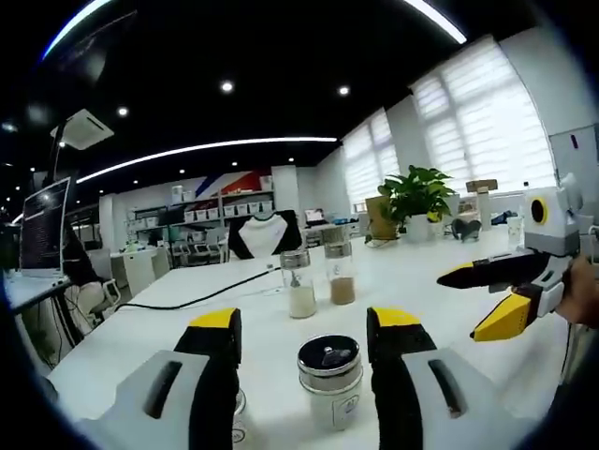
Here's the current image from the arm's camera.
**Question:** After turning the image 90 degrees clockwise, is the potted plant below or above the seasoning bottle at 296,260?
**Answer:** Below.

**Question:** To wedge a folded napkin into the gap between the seasoning bottle at 296,260 and the potted plant, which side of the potted plant should it go against, from the camera's view: left or right?
**Answer:** Left.

**Question:** To make 'the seasoning bottle at 296,260 is ___ the camera than the lid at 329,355' false, which would you put in the blank, farther from or closer to?
**Answer:** Closer to.

**Question:** Does a band rising from the image's bottom edge touch the seasoning bottle at 296,260 before it touches the lid?
**Answer:** No.

**Question:** If the camera were focused on the potted plant, would switching to the lid mean focusing nearer?
**Answer:** Yes.

